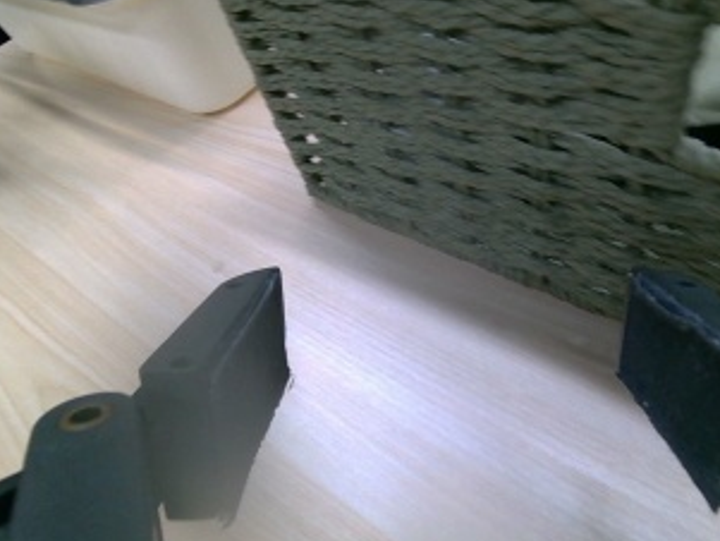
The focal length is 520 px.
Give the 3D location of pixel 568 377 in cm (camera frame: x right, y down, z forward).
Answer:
(6.5, 3.3, 15.7)

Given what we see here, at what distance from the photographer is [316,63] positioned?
0.170m

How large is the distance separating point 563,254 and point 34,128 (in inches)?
14.20

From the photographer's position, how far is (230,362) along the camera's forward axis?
7.5 cm

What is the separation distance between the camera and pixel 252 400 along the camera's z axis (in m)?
0.084

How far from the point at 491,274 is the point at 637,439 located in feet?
0.240

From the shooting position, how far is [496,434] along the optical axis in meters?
0.154

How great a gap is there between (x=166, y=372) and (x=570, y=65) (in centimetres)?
10.1

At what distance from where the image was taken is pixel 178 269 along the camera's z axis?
0.240 m

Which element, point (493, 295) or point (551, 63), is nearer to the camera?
point (551, 63)

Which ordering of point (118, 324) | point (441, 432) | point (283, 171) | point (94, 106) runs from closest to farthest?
1. point (441, 432)
2. point (118, 324)
3. point (283, 171)
4. point (94, 106)

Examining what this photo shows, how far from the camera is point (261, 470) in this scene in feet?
0.557

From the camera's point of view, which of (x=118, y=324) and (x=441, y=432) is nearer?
(x=441, y=432)

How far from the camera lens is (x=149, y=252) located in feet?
0.829

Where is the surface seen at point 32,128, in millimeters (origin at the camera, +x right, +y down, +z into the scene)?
(-218, -96, 367)

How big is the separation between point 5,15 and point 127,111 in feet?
0.499

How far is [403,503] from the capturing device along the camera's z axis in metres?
0.150

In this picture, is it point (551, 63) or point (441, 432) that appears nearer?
point (551, 63)

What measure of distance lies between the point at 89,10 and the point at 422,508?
29.9cm

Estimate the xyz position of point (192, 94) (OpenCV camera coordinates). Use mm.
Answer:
(-93, -99, 301)

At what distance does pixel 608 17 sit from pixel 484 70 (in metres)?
0.034

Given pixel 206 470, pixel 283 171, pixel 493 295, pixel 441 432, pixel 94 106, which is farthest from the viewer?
pixel 94 106

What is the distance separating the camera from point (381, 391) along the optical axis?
17.4 centimetres
